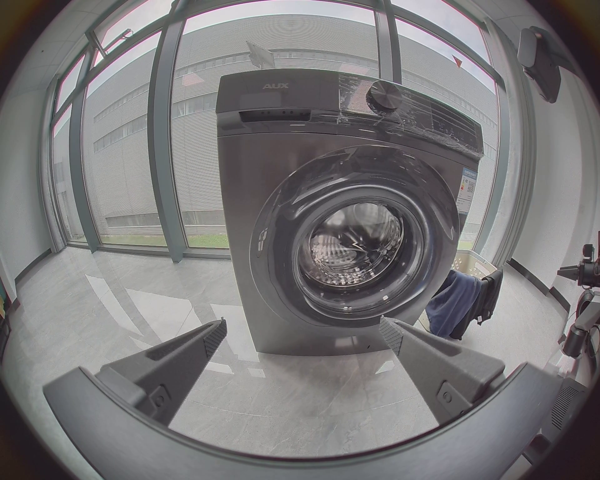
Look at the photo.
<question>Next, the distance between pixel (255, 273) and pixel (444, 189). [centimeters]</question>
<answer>41.9 cm</answer>
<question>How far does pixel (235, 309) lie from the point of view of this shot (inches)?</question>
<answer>29.9 in</answer>
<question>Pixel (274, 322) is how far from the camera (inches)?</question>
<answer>17.6 in</answer>
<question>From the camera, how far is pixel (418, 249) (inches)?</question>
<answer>13.0 in</answer>
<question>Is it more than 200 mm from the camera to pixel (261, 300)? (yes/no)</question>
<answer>Yes</answer>
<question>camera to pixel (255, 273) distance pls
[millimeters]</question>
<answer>330 mm</answer>
